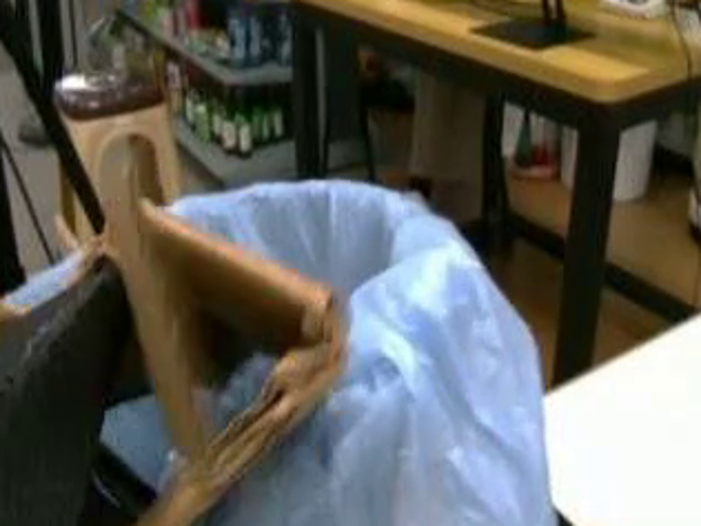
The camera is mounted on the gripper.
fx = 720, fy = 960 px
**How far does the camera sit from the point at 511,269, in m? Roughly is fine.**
2.32m

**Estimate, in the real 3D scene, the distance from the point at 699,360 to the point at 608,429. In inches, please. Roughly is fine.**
4in

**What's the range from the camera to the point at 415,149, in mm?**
2110mm

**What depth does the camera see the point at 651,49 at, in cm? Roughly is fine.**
123cm

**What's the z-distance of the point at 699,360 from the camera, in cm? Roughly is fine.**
47cm

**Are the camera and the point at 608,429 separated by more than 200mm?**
Yep

